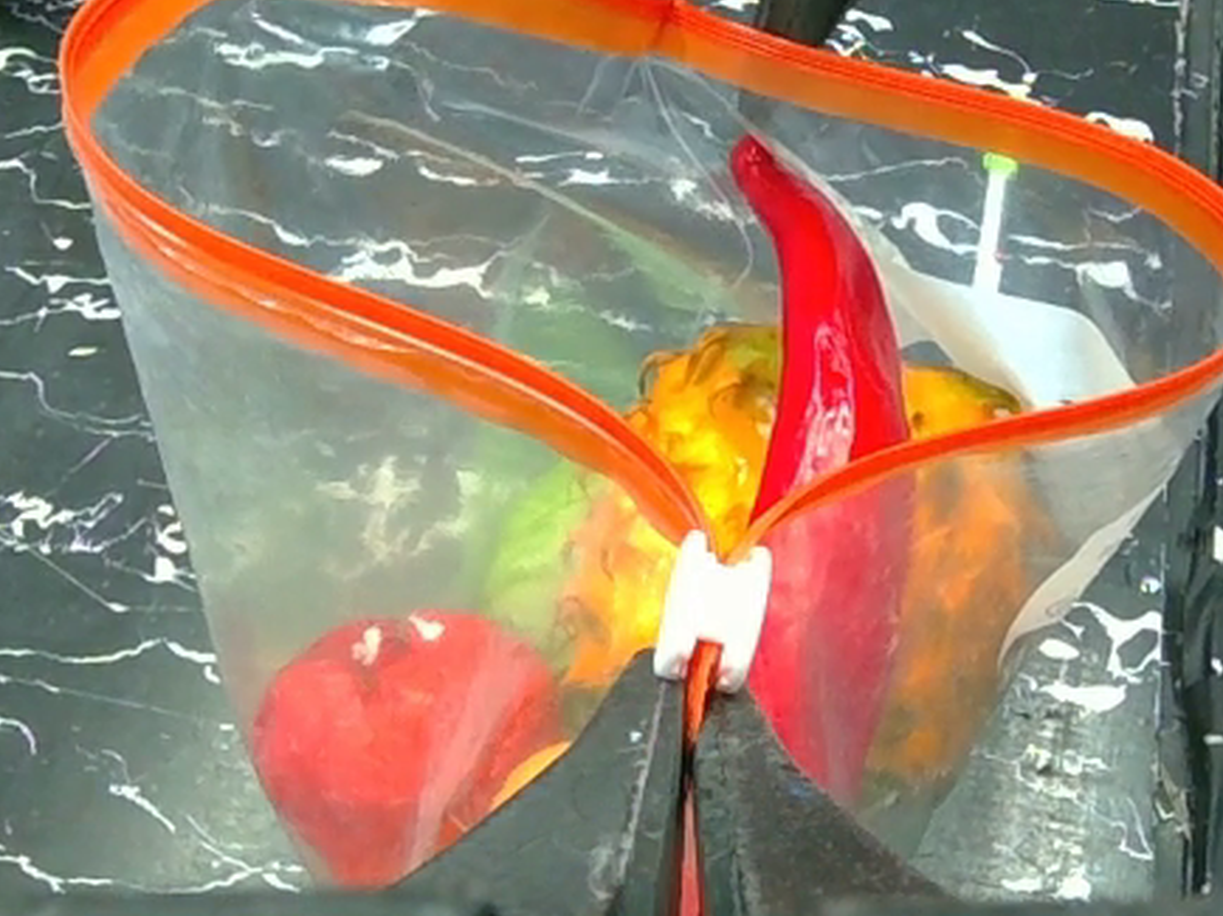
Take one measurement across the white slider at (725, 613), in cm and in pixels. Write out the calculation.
Physical span ≈ 1.0 cm
Opposite edges: (667, 601), (763, 621)
Apparent span = √((763 − 667)² + (621 − 601)²) = 98 px
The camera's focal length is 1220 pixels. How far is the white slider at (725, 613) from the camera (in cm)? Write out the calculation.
Depth = focal length × physical span / apparent span = 1220 × 1.0 / 98 = 12.4 cm
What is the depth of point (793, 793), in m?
0.101
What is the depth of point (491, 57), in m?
0.205
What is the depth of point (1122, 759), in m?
0.387
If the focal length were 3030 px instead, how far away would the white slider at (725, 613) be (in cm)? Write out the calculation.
Depth = focal length × physical span / apparent span = 3030 × 1.0 / 98 = 30.9 cm
